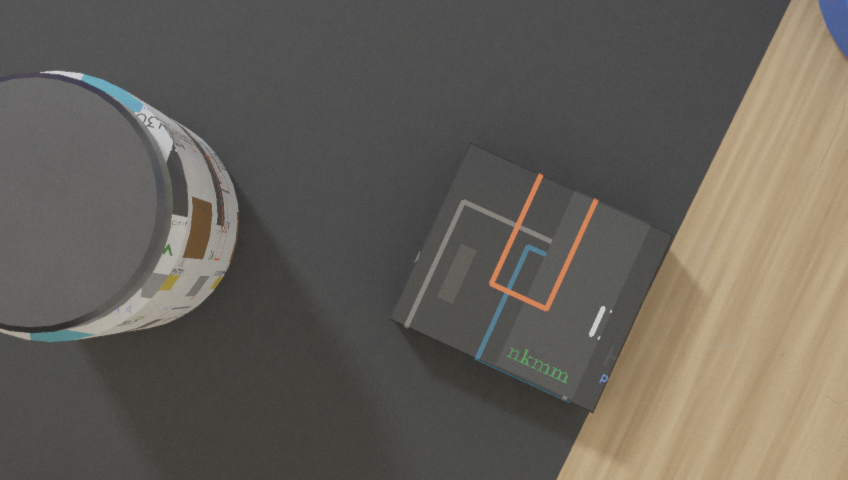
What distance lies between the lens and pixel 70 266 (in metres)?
0.368

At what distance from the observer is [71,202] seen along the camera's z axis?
1.210ft

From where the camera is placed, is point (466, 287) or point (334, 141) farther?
point (334, 141)

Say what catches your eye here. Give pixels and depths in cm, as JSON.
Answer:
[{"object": "box", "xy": [531, 277], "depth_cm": 46.2}]

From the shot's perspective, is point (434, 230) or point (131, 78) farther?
point (131, 78)

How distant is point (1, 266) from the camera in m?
0.368

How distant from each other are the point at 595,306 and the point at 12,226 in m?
0.215

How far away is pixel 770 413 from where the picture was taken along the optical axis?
1.600ft

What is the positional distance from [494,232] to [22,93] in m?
0.182

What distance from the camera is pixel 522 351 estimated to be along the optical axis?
1.512 feet

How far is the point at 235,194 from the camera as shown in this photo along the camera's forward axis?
487mm

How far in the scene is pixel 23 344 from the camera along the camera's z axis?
1.614 ft

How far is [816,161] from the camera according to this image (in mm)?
491

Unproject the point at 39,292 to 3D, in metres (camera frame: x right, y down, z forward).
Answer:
(-0.118, 0.016, 0.368)

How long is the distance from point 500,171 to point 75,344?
188 mm

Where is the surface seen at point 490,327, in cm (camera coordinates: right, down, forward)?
(2.6, 3.4, 46.1)

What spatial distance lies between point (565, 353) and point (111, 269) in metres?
0.180

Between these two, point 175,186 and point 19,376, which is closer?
point 175,186
